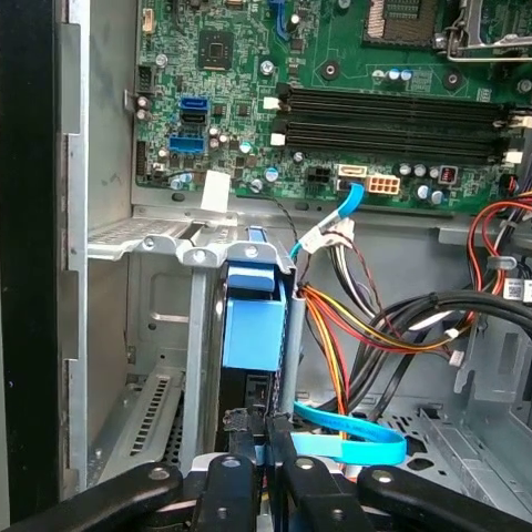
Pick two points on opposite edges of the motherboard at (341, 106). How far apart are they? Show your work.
Real size ≈ 24.1 cm
Edges: (135, 106), (530, 106)
Apparent size = 530 - 135 = 395 px
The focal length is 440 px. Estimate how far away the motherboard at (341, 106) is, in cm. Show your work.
Depth = focal length * real size / apparent size = 440 * 24.1 / 395 = 26.8 cm
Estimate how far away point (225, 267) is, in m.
0.161
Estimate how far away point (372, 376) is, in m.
0.261
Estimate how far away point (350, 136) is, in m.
0.275
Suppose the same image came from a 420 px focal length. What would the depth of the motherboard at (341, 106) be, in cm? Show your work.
Depth = focal length * real size / apparent size = 420 * 24.1 / 395 = 25.6 cm
